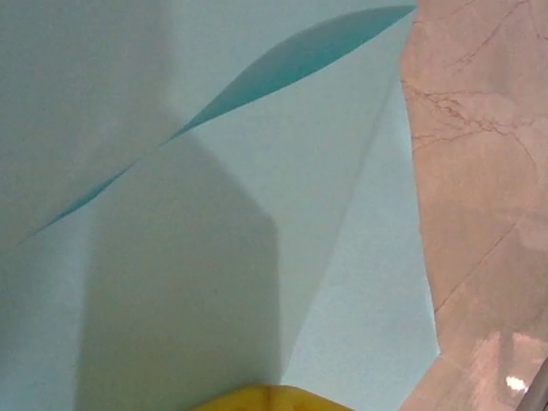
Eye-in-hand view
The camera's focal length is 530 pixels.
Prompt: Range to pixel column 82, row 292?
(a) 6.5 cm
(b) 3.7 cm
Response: a

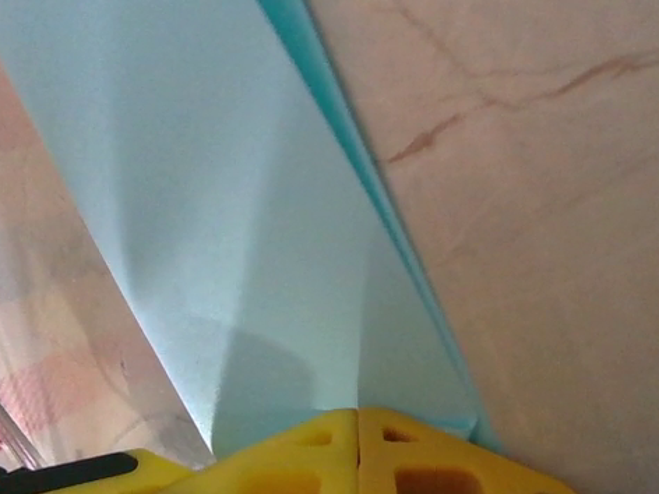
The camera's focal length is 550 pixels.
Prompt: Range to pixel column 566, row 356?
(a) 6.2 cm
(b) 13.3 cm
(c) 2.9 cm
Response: a

